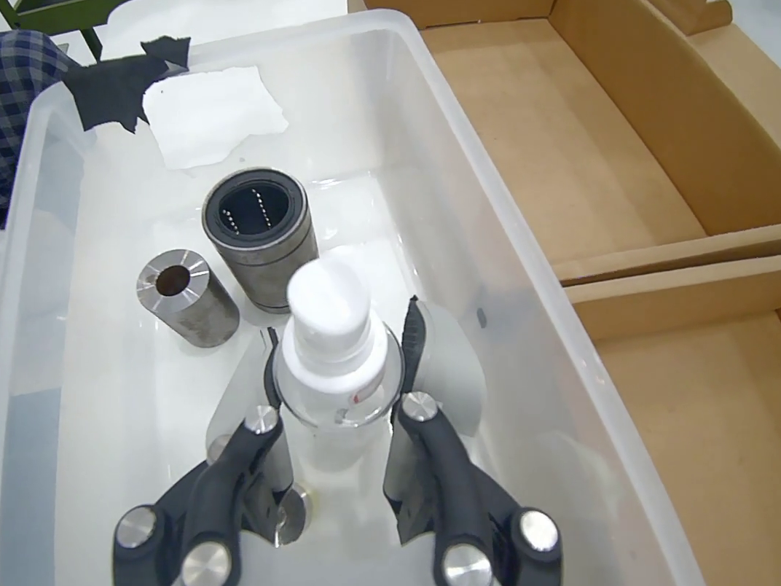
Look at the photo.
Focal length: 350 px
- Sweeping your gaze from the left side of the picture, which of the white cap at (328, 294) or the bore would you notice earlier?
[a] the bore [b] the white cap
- [a]
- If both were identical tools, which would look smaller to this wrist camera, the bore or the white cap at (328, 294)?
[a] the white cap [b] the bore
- [b]
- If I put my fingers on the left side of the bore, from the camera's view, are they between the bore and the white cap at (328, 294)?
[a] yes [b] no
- [b]
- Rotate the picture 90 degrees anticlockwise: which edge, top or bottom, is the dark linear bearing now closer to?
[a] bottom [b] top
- [a]
